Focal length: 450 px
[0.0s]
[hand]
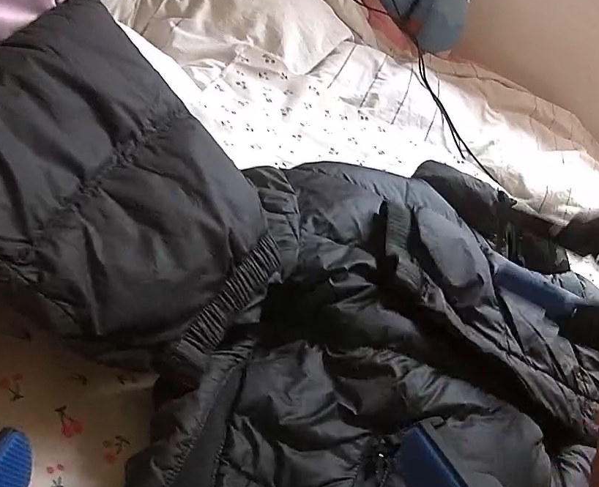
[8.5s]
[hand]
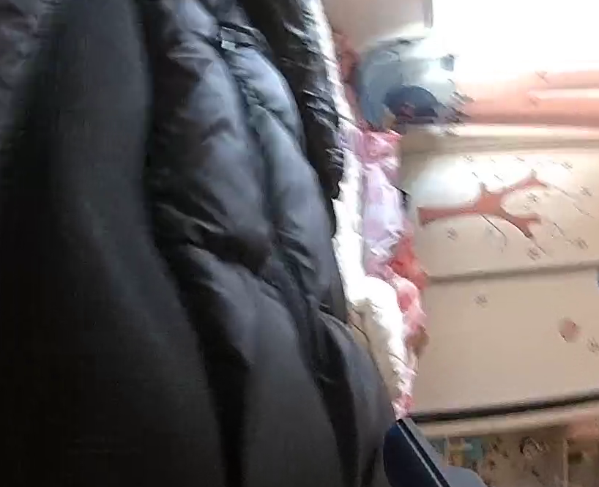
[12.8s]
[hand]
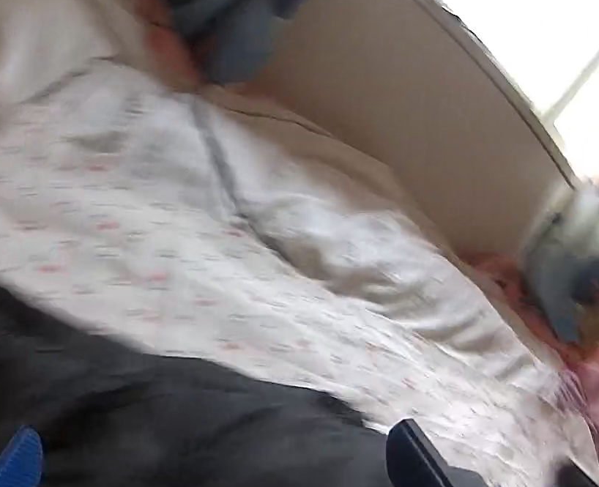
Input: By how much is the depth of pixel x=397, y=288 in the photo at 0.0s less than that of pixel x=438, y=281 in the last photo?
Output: 456 millimeters
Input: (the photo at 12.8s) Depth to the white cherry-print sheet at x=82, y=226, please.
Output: 359 millimeters
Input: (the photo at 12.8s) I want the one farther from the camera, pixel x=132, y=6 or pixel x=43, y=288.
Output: Pixel x=132, y=6
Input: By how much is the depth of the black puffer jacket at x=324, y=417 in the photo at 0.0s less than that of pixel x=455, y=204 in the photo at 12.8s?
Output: 886 millimeters
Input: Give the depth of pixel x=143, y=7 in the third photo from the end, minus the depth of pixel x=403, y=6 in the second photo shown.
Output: -857 millimeters
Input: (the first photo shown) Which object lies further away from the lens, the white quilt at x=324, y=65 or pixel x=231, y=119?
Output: The white quilt at x=324, y=65
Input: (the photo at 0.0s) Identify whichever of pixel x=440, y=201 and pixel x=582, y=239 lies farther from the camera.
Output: Pixel x=440, y=201
